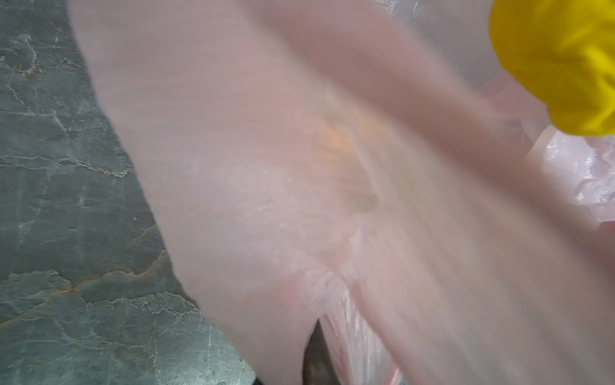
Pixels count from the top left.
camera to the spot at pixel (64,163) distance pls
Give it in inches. 5.6 inches
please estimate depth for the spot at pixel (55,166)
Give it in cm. 13.9 centimetres
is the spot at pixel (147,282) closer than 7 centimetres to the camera No
